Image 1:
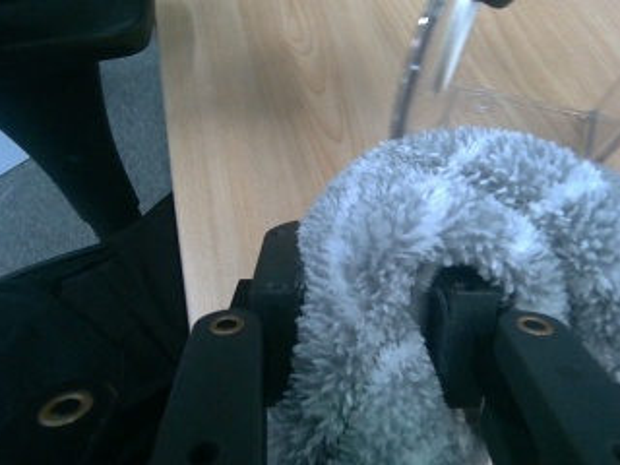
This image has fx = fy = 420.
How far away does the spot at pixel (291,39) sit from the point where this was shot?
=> 28.7 cm
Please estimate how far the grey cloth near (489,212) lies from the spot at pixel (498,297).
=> 1.8 cm
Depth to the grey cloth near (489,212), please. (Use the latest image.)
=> 8.3 cm
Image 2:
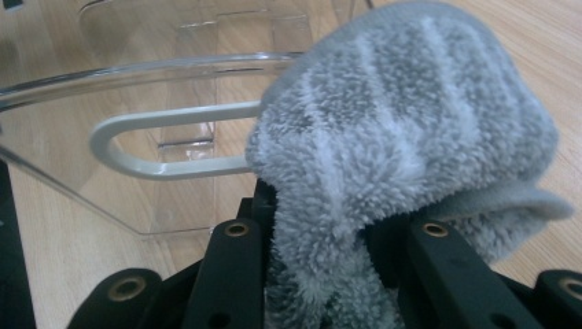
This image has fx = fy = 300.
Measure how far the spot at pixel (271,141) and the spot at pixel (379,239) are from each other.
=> 3.9 cm
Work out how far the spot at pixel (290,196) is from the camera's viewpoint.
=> 7.7 cm
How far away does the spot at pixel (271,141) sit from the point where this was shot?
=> 8.1 cm
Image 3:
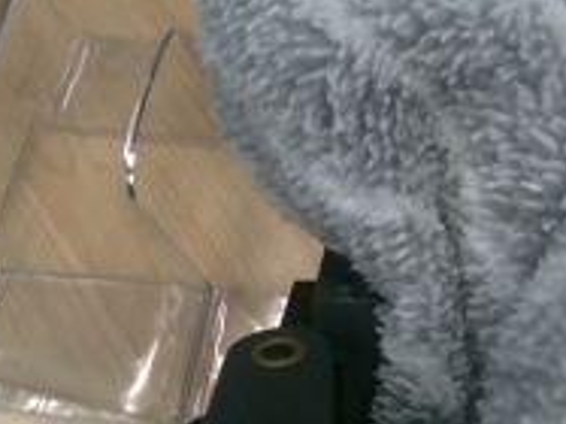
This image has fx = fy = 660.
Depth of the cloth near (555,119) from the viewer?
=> 6.5 cm
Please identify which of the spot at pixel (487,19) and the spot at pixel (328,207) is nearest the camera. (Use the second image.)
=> the spot at pixel (328,207)
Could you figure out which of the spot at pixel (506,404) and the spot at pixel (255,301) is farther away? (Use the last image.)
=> the spot at pixel (255,301)
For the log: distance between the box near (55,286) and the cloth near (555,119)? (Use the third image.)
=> 20.9 cm
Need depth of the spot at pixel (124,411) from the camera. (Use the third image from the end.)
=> 6.1 cm
